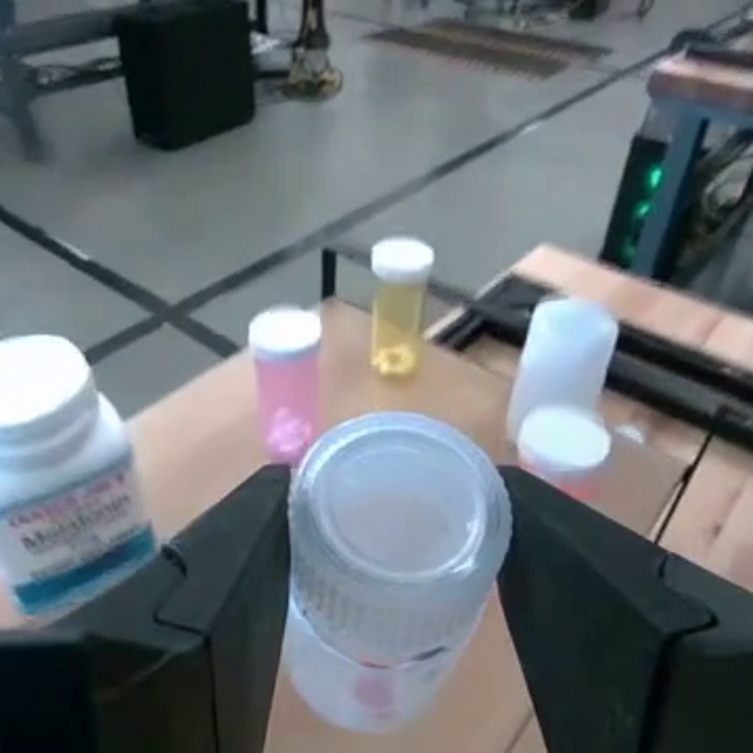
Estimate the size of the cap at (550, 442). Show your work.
Real size ≈ 2.7 cm
Endpoints: (517, 442), (609, 442)
Apparent size = 609 - 517 = 92 px
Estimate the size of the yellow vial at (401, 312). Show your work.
Real size ≈ 6.4 cm
Endpoints: (401, 375), (403, 239)
Apparent size = sqrt((403 - 401)^2 + (375 - 239)^2) = 136 px
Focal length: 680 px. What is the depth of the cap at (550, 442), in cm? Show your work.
Depth = focal length * real size / apparent size = 680 * 2.7 / 92 = 20.0 cm
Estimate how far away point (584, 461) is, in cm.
19.7
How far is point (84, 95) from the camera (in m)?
3.723
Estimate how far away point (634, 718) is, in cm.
6.4
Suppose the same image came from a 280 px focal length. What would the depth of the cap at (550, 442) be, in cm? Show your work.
Depth = focal length * real size / apparent size = 280 * 2.7 / 92 = 8.2 cm
